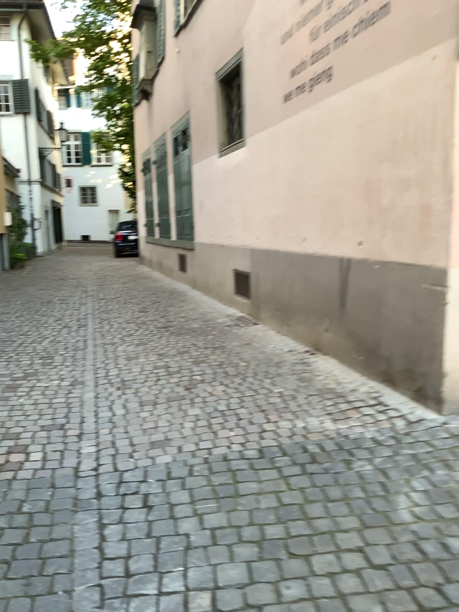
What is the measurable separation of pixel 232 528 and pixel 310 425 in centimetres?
111

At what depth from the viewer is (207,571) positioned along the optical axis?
187cm

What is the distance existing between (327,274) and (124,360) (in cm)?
198

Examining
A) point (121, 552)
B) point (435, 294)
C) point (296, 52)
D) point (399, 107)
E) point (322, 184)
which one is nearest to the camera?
point (121, 552)

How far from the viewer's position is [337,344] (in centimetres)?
428

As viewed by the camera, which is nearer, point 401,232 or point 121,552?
point 121,552

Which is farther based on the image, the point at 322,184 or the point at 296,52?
the point at 296,52

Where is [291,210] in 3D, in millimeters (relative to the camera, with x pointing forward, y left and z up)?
(4938, -614, 865)

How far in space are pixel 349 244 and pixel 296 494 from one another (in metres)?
2.27

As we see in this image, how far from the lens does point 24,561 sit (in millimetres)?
1924

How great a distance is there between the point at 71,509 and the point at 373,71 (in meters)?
3.35

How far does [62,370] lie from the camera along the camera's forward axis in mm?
4336

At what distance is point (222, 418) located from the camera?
3275 millimetres

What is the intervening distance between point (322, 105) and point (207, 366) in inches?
95.2

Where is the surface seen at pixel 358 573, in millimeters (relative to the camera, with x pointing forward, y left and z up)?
(1815, -465, -982)

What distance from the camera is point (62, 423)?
3.24m

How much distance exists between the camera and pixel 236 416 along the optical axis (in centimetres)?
331

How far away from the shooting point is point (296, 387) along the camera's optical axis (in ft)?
12.4

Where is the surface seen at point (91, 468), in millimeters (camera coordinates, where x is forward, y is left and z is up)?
(2664, 723, -889)

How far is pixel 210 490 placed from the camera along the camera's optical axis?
7.93 ft

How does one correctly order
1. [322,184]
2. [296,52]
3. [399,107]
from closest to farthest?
[399,107], [322,184], [296,52]

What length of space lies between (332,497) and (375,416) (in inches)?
37.8

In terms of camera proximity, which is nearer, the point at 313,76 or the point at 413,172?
the point at 413,172
